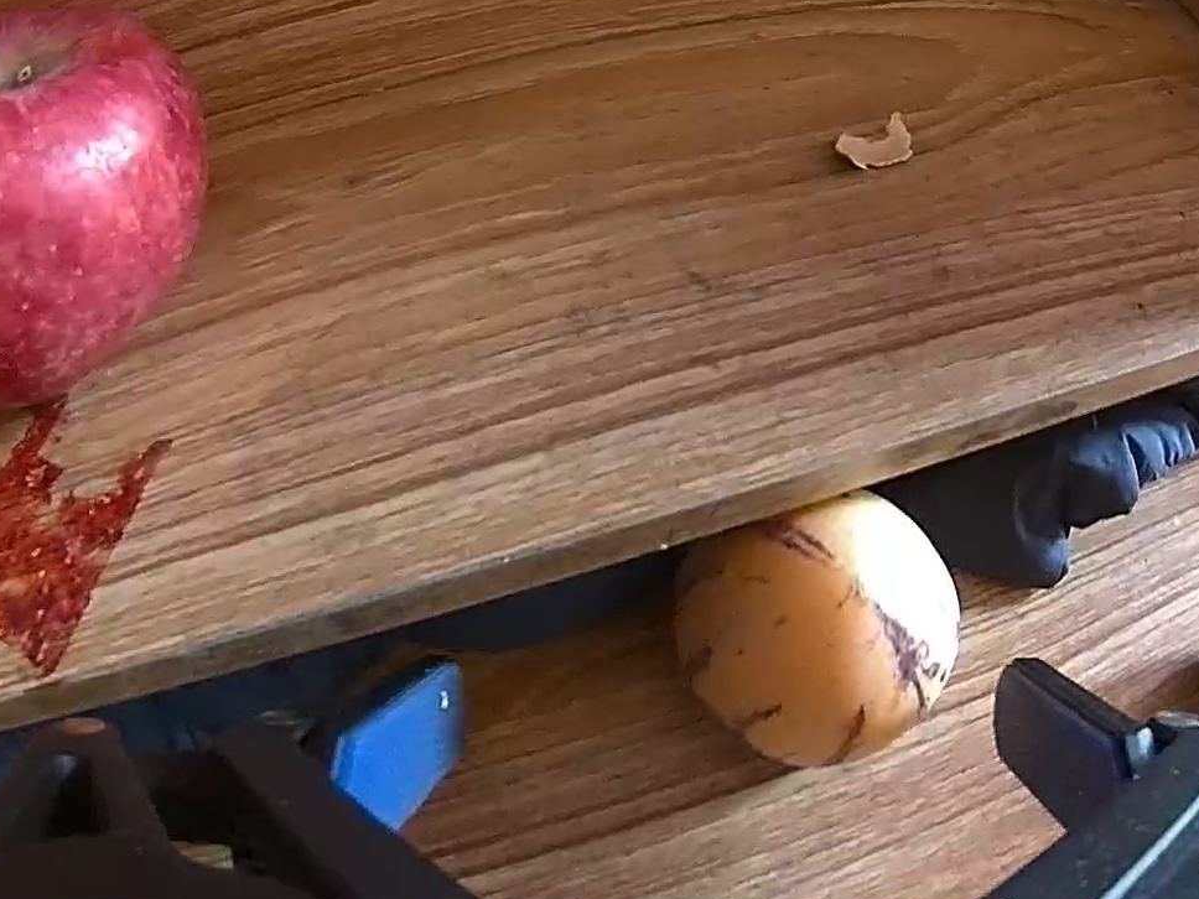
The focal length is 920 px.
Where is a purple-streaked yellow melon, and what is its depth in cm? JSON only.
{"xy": [815, 624], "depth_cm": 14.0}
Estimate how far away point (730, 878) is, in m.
0.158
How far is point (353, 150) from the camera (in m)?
0.152
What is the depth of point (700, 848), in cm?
16.1
